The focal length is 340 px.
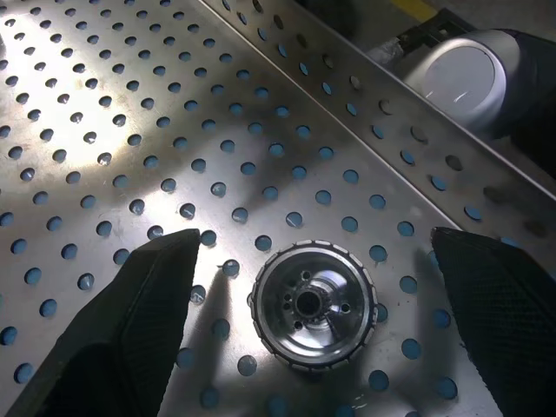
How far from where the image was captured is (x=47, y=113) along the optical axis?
0.521 feet

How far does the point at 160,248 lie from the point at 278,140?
0.08m

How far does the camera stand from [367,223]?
12.8 cm

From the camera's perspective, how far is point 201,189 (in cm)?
13.9

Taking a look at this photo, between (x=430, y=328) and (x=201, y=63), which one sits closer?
(x=430, y=328)

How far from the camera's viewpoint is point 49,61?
0.17 metres

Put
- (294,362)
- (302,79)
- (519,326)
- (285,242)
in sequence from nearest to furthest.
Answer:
(519,326), (294,362), (285,242), (302,79)

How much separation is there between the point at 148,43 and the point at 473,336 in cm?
19.0

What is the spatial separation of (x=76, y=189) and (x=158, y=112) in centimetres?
5.0

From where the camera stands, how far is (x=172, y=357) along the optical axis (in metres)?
0.08

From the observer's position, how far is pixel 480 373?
0.08 m

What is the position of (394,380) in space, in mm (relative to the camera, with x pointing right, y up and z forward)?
(37, -53, 105)

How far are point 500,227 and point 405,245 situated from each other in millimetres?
32

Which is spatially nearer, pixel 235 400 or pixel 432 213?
pixel 235 400

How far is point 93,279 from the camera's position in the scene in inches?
4.91

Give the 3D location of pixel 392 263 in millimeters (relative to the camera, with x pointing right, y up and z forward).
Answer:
(40, -18, 120)

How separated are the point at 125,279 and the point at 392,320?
8.4cm

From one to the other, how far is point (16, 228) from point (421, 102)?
16.5cm

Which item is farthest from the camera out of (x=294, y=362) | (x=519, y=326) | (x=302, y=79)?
(x=302, y=79)

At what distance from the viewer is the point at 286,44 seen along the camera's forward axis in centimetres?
15.3

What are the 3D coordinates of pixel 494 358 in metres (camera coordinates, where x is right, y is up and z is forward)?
(0.046, -0.031, 0.070)

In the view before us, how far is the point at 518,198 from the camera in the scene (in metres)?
0.11

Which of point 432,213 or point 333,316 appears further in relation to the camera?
point 432,213
